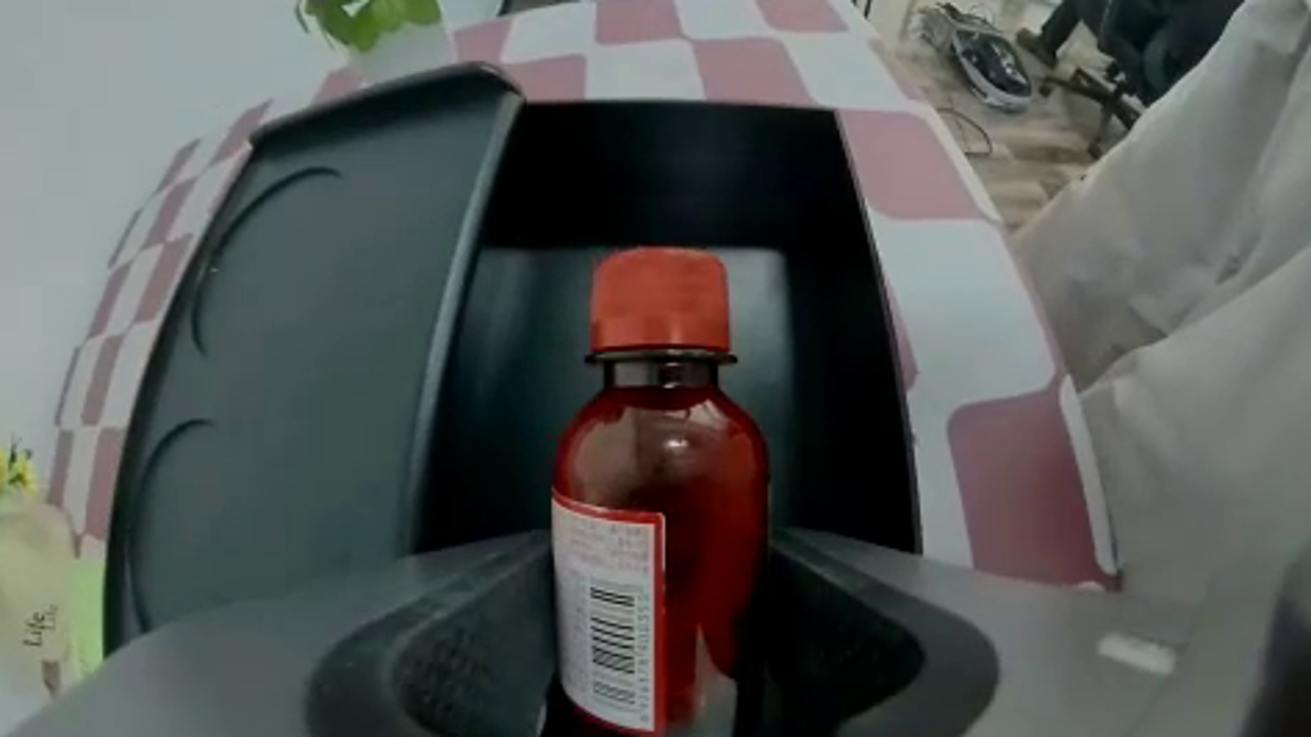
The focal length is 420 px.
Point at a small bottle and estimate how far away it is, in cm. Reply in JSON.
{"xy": [658, 486], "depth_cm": 7.6}
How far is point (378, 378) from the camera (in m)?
0.096
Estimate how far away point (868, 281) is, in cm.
12.3
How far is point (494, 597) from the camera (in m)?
0.066
